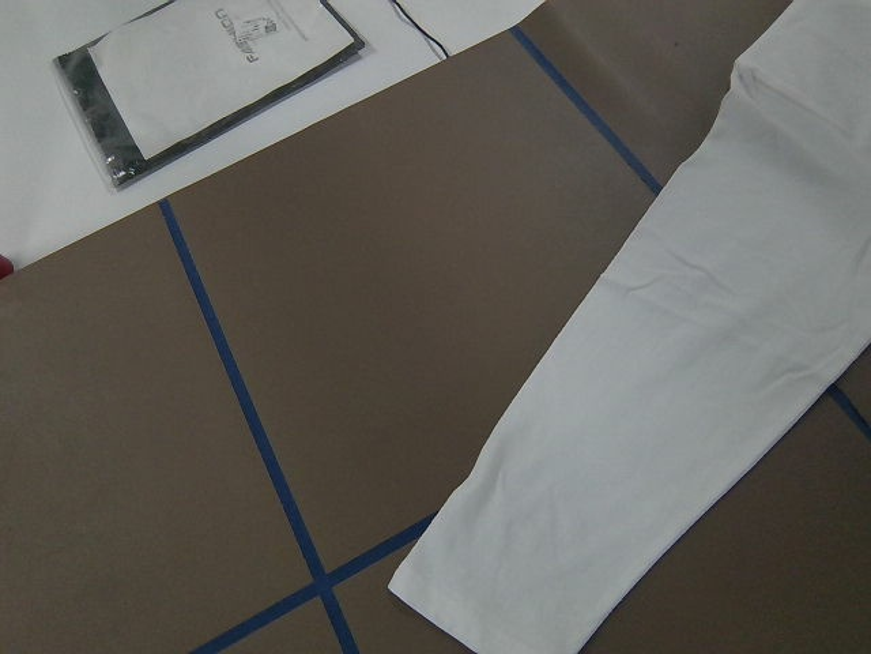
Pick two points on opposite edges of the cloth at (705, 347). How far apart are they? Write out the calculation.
Real size ≈ 18.1 cm
Opposite edges: (600, 278), (802, 412)
Apparent size = √((802 − 600)² + (412 − 278)²) = 242 px
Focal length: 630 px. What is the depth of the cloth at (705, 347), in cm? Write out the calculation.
Depth = focal length × real size / apparent size = 630 × 18.1 / 242 = 47.1 cm
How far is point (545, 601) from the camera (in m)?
0.438
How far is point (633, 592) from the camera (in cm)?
43.4
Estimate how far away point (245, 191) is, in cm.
61.4
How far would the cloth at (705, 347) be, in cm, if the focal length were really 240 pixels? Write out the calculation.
Depth = focal length × real size / apparent size = 240 × 18.1 / 242 = 18.0 cm
